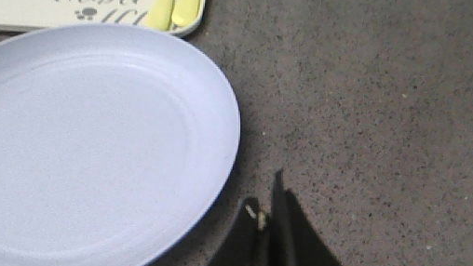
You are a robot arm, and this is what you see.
Prompt: how much do we shift the wrist sideways to center the fingers on the plate at (102, 130)
a) 0.121 m to the right
b) 0.121 m to the left
Response: b

Prompt: I need the approach-axis distance from the fingertips to the plate at (102, 130).
a) 0.329 m
b) 0.213 m
c) 0.509 m
Response: b

